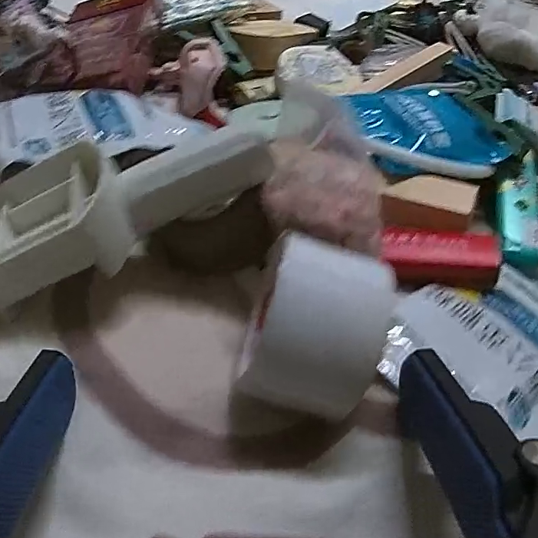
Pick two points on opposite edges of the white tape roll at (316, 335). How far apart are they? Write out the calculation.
Physical span ~ 3.9 cm
Opposite edges: (295, 408), (342, 250)
Span in the image = sqrt((342 - 295)**2 + (408 - 250)**2) = 165 px
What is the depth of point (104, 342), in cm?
12.8
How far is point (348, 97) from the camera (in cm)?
21.4
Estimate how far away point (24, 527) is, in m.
0.086
